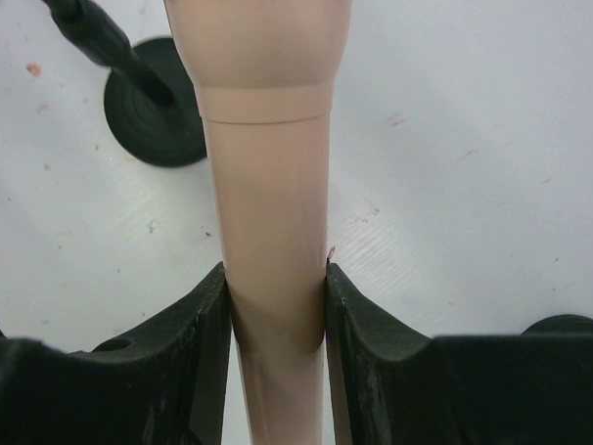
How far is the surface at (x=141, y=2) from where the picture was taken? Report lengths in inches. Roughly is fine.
13 in
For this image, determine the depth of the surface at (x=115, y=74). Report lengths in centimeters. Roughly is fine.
32 cm
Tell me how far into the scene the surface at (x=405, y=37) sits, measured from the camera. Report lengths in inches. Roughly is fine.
13 in
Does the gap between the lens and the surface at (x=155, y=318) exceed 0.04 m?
yes
